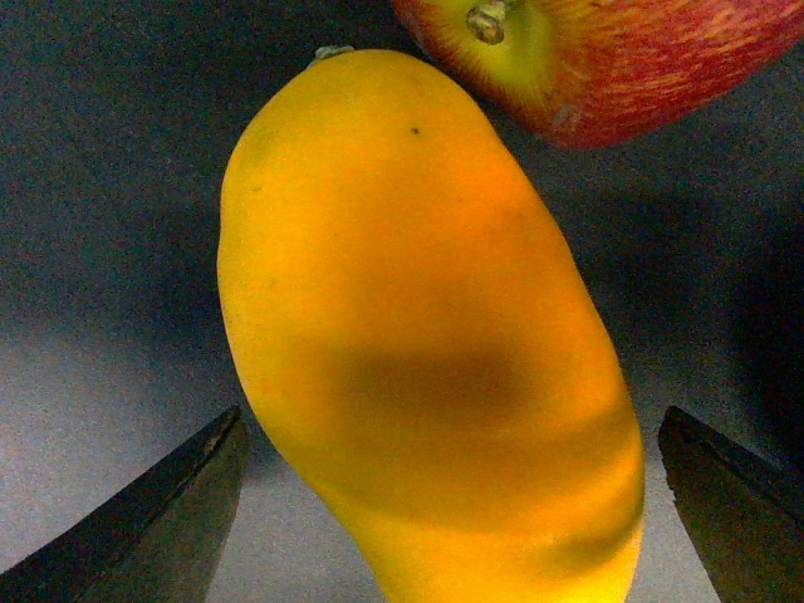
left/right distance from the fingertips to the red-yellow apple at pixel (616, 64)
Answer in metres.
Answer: right: 0.021 metres
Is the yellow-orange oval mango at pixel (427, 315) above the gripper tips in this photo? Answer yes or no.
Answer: yes
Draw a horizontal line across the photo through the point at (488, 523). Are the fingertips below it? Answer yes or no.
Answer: no
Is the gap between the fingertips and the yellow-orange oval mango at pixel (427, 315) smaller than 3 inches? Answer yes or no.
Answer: yes
